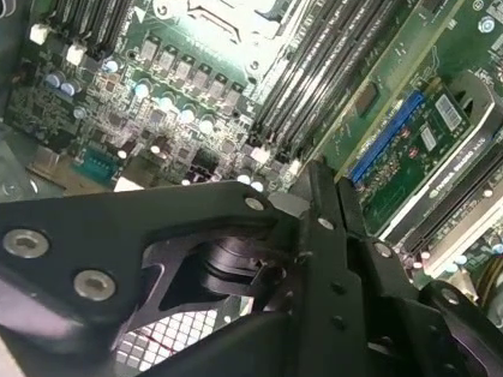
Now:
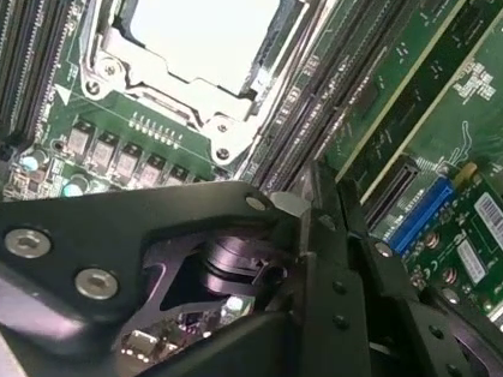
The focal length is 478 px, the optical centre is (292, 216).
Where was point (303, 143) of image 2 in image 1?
[313, 59]
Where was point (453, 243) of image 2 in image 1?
[419, 131]
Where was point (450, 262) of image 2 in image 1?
[415, 143]
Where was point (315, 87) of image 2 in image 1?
[324, 14]
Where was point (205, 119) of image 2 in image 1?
[244, 36]
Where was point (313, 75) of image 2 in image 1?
[324, 5]
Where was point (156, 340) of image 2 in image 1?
hidden
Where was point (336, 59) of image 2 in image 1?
out of view
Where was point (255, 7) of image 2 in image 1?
out of view
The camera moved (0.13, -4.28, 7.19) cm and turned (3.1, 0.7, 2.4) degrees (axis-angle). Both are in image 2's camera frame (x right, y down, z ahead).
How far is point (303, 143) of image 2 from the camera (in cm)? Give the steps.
In image 1: (313, 59)
Lens distortion: small
Corrected for the turn = (313, 59) rotated by (-3.1, -0.7, -2.4) degrees = (301, 87)
Shift in y = 87 - 143 = -56 px
Pixels from centre = 87 - 216 = -129 px
Depth = (focal length * move down - pixels from centre * move ahead) / shift = (478 * (-4.28) - (-129) * 7.19) / (-56) = (-2045.84 - (-927.51)) / (-56) = -1118.33 / (-56) = 20.0 cm
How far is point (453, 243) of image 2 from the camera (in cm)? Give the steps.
In image 1: (419, 131)
Lens distortion: small
Corrected for the turn = (419, 131) rotated by (-3.1, -0.7, -2.4) degrees = (409, 153)
Shift in y = 153 - 243 = -90 px
Pixels from centre = 153 - 216 = -63 px
Depth = (focal length * move down - pixels from centre * move ahead) / shift = (478 * (-4.28) - (-63) * 7.19) / (-90) = (-2045.84 - (-452.97)) / (-90) = -1592.87 / (-90) = 17.7 cm
